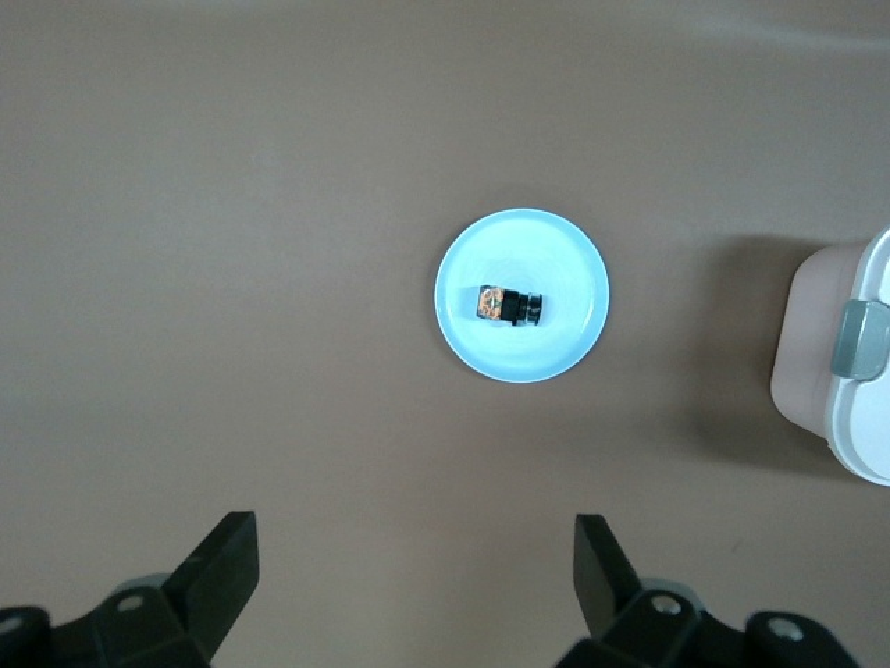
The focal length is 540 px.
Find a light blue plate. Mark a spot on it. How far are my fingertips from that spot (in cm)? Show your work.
Where the fingertips would meet: pixel (415, 543), depth ≈ 16.4 cm
Light blue plate: pixel (518, 249), depth ≈ 58.3 cm
Forward = object depth − fingertip depth = 58.3 − 16.4 = 41.9 cm
Right of the fingertips ≈ 8.4 cm
Down from the fingertips ≈ -15.9 cm
Total distance = √(forward² + right² + down²) = √(41.9² + 8.4² + (-15.9)²) = 45.6 cm
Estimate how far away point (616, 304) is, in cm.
59.3
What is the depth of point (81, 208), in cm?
59.0
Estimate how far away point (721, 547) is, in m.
0.619
